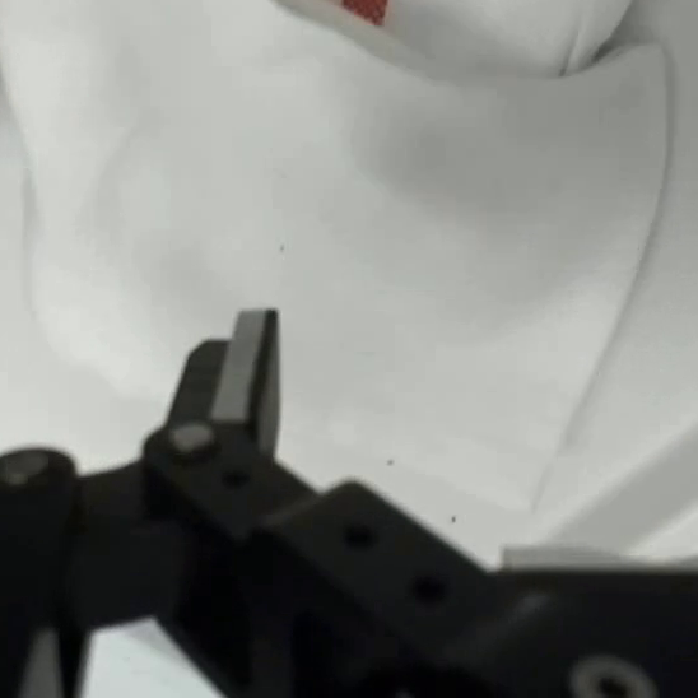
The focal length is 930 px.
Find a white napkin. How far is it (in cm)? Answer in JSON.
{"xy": [306, 161], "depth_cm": 23.7}
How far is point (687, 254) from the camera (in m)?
0.267
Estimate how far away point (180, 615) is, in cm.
11.7
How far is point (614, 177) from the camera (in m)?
0.254
